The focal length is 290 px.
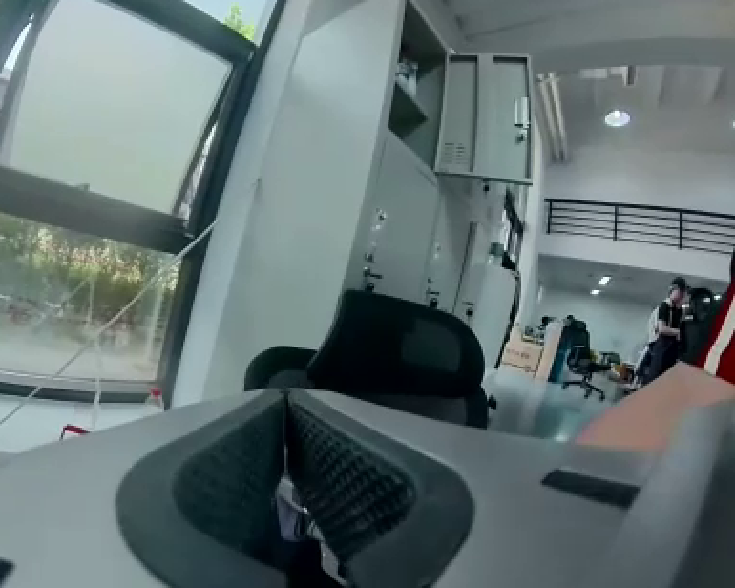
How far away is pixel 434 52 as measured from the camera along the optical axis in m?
0.755

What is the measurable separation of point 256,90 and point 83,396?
4.547 ft

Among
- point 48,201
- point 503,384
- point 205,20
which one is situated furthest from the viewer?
point 503,384

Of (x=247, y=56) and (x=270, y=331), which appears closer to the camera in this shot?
(x=270, y=331)

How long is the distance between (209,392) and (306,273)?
1.746ft

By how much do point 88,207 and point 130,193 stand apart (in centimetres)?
20.2

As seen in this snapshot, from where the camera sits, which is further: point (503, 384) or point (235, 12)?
point (503, 384)

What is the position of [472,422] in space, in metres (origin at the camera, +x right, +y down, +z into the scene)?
(0.242, 0.289, 0.656)

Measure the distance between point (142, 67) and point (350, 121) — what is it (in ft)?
2.895

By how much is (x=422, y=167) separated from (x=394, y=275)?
0.288 metres

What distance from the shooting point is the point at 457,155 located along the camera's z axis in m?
0.760

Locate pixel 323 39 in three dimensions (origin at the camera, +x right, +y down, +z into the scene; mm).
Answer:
(-88, -781, 689)

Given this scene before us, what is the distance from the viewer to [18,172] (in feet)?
1.308

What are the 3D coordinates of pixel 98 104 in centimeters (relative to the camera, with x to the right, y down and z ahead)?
(-89.2, -64.7, 57.5)

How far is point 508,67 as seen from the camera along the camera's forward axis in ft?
2.356

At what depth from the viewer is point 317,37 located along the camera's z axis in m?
0.708

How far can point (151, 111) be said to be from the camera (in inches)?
29.00

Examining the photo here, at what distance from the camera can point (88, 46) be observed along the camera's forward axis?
46.2cm

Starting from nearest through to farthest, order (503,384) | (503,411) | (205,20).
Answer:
1. (205,20)
2. (503,411)
3. (503,384)

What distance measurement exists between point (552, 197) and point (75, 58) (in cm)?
759.6

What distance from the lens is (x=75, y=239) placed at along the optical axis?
2.083 ft

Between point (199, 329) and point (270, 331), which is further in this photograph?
point (199, 329)

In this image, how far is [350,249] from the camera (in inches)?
21.52
